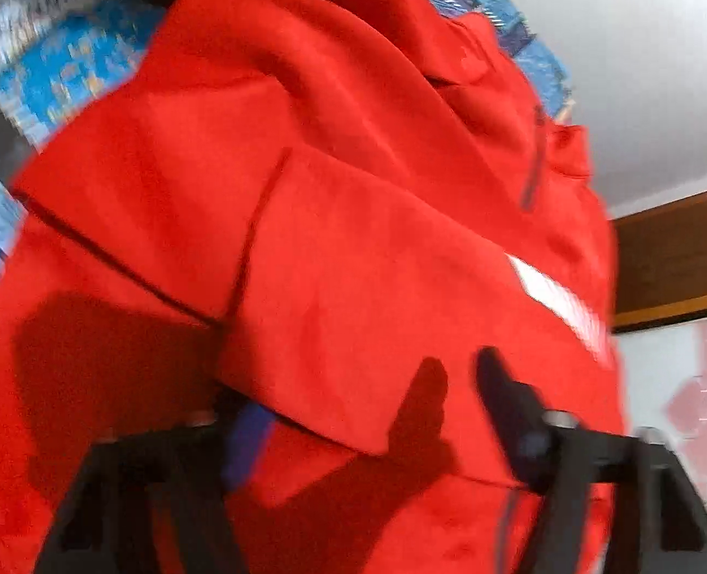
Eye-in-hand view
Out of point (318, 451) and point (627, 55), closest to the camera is point (318, 451).
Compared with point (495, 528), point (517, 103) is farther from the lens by 3.6 inches.
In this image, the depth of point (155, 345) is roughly 3.7 inches.
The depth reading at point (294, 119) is 5.2 inches.
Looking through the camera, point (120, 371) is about 3.4 inches away.
